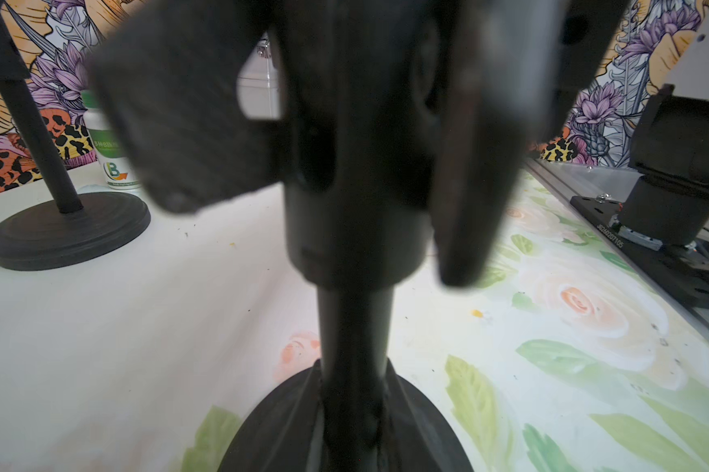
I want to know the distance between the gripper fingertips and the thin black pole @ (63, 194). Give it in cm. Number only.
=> 33.0
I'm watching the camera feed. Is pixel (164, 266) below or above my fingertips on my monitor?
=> above
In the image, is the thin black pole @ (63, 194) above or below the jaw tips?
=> above
